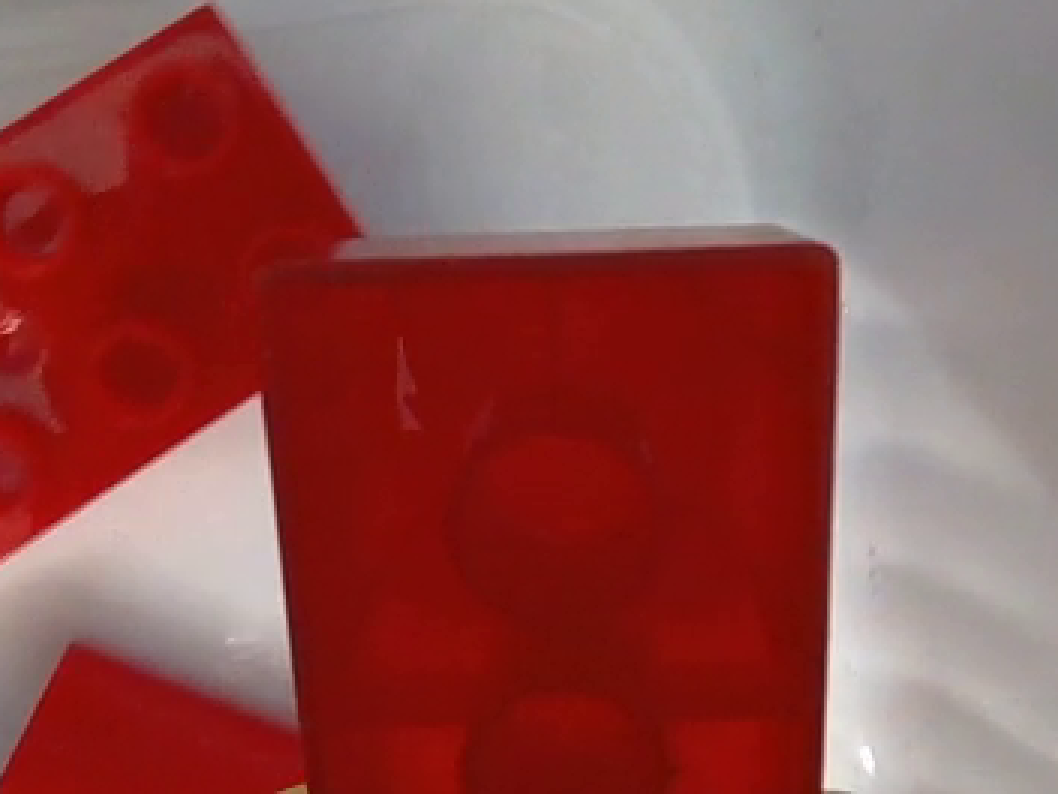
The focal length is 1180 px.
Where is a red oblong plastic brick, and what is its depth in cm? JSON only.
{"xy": [551, 446], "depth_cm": 6.4}
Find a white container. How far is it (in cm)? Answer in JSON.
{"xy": [758, 25], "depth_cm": 13.5}
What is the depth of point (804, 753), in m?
0.07
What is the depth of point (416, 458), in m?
0.07
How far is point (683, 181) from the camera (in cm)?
13.7
